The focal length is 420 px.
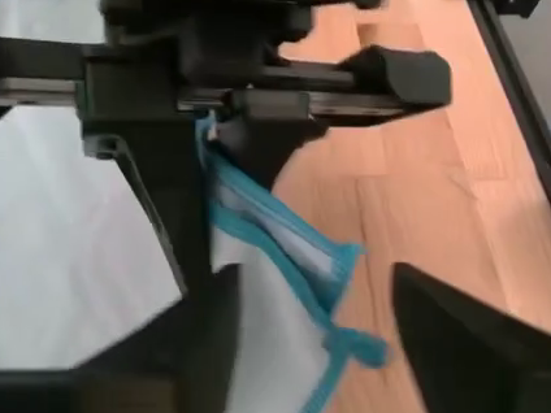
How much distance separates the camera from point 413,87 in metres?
0.145

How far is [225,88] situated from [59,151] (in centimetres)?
16.6

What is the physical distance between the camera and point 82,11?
26.8 centimetres

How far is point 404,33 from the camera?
306 millimetres

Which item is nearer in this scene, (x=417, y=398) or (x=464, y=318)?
(x=464, y=318)

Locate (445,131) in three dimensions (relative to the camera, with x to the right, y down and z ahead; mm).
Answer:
(107, -47, 264)

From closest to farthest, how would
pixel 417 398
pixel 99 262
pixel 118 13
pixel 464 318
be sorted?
pixel 464 318 → pixel 118 13 → pixel 417 398 → pixel 99 262

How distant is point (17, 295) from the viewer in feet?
0.683

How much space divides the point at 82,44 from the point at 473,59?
26.9 cm

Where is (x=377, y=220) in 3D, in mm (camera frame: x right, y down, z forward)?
(57, 8, 233)

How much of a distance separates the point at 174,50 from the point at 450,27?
26.2cm

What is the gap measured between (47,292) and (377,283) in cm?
16.6

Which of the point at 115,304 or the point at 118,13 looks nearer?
the point at 118,13

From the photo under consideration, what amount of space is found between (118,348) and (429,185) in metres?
0.216

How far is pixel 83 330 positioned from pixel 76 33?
18.4 cm

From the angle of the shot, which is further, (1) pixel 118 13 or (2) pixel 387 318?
(2) pixel 387 318

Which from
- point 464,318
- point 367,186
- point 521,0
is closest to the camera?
point 464,318

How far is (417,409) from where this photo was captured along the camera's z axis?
18.6cm

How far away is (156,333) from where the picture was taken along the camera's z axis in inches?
2.69

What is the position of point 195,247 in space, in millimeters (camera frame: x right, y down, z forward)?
(-25, 13, 133)

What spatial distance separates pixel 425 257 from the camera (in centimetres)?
22.2

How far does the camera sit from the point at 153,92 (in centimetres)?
11.9

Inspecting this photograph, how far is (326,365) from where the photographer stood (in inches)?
7.40
